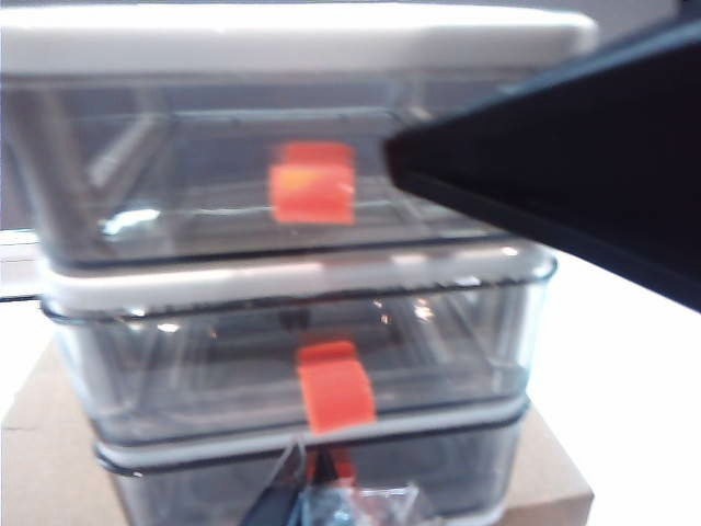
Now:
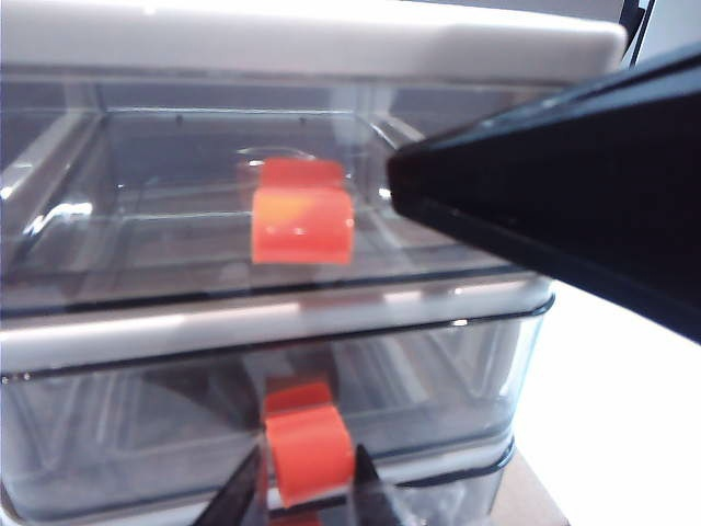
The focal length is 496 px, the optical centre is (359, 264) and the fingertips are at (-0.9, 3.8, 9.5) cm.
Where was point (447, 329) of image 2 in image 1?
[465, 298]
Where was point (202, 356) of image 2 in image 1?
[247, 309]
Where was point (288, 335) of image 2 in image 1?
[314, 290]
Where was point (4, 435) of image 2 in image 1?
[94, 372]
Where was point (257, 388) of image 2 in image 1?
[295, 343]
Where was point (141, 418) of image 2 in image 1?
[205, 366]
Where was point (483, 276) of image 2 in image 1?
[483, 243]
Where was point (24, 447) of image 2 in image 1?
[108, 384]
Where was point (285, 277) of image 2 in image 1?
[311, 241]
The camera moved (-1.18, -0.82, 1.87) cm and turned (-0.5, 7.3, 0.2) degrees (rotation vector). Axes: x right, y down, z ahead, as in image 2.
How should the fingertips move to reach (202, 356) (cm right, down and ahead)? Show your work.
Match in image 1: (247, 309)
Lens distortion: small
Without the rotation = (247, 309) rotated by (0.5, -7.3, -0.2) degrees = (179, 307)
Shift in y = 307 - 356 = -49 px
Pixels from centre = 307 - 264 = 43 px
Depth = (focal length * move down - pixels from centre * move ahead) / shift = (496 * (-0.82) - 43 * 1.87) / (-49) = (-406.72 - 80.41) / (-49) = -487.13 / (-49) = 9.9 cm
Right of the camera = (x - centre x) * depth / focal length = (202 - 359) * 9.9 / 496 = -3.1 cm
Down from the camera = (y - centre y) * depth / focal length = (356 - 264) * 9.9 / 496 = 1.8 cm
Offset = (right, down, depth) - fingertips = (-3.1, 1.8, 9.9) - (-0.9, 3.8, 9.5) = (-2.2, -2.0, 0.4) cm
Between the fingers? maybe
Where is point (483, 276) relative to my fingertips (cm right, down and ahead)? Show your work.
Match in image 1: (483, 243)
Lens distortion: small
Without the rotation = (483, 243) rotated by (0.5, -7.3, -0.2) degrees = (418, 239)
Shift in x = 418 - 483 = -65 px
Pixels from centre = 418 - 359 = 59 px
Depth = (focal length * move right - pixels from centre * move ahead) / shift = (496 * (-1.18) - 59 * 1.87) / (-65) = (-585.28 - 110.33) / (-65) = -695.61 / (-65) = 10.7 cm
Right of the camera = (x - centre x) * depth / focal length = (483 - 359) * 10.7 / 496 = 2.7 cm
Down from the camera = (y - centre y) * depth / focal length = (276 - 264) * 10.7 / 496 = 0.3 cm
Offset = (right, down, depth) - fingertips = (2.7, 0.3, 10.7) - (-0.9, 3.8, 9.5) = (3.6, -3.5, 1.2) cm
Between the fingers? no
